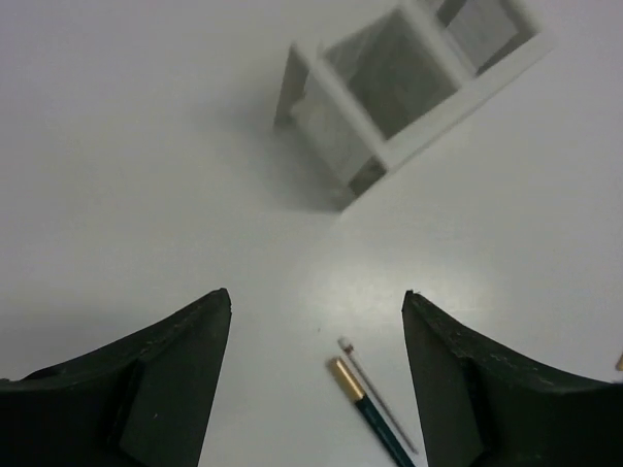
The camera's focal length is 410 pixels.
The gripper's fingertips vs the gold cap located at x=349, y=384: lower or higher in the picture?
The gripper's fingertips are higher in the picture.
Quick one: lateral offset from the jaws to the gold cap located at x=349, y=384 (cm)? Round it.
For the gold cap located at x=349, y=384: 2 centimeters right.
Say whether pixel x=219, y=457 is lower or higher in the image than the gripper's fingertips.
In the image, pixel x=219, y=457 appears lower than the gripper's fingertips.
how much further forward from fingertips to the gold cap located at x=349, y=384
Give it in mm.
Something like 58 millimeters.
